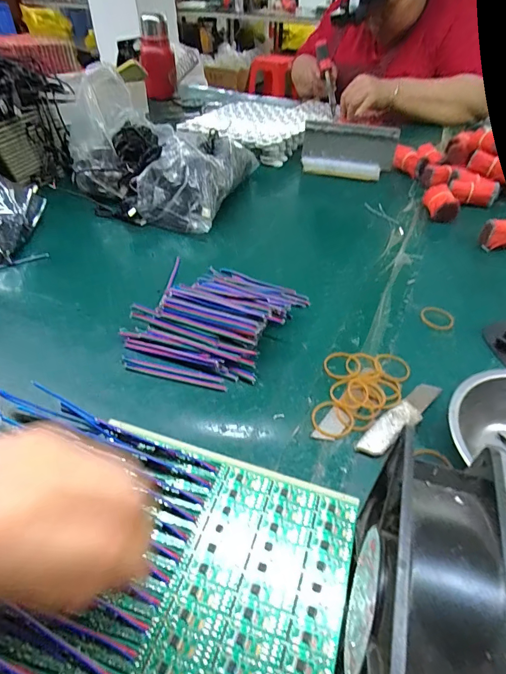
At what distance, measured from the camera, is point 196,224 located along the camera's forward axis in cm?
53.2

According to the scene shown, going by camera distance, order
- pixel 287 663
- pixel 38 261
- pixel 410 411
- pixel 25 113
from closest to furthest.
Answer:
pixel 287 663 < pixel 410 411 < pixel 38 261 < pixel 25 113

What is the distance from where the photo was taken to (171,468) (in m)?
0.28

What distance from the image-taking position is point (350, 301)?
43.3cm

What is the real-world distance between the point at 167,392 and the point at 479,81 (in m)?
1.04

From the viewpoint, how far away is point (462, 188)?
1.966 feet

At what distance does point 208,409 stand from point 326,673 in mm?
185

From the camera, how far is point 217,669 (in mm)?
196

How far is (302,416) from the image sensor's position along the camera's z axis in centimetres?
31.8

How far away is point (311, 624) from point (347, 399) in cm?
16.4

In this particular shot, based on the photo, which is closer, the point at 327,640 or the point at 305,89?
the point at 327,640

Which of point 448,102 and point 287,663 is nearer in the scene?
point 287,663

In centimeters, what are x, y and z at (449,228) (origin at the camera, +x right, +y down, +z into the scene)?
(29.0, -16.0, 56.6)

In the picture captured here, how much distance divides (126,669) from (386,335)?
1.075 ft

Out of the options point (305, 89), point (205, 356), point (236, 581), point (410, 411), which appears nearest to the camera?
point (236, 581)

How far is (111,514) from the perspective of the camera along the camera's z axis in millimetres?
154

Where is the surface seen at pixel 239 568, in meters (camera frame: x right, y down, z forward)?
(-0.008, 0.138, 0.230)

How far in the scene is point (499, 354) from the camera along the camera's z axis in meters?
0.38

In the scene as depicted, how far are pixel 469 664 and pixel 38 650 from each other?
207 mm

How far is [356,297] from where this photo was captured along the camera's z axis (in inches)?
17.27

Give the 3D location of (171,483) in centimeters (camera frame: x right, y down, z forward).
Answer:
(-5.7, 10.2, 26.9)

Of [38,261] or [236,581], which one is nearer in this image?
[236,581]

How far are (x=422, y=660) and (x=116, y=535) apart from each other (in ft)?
0.37
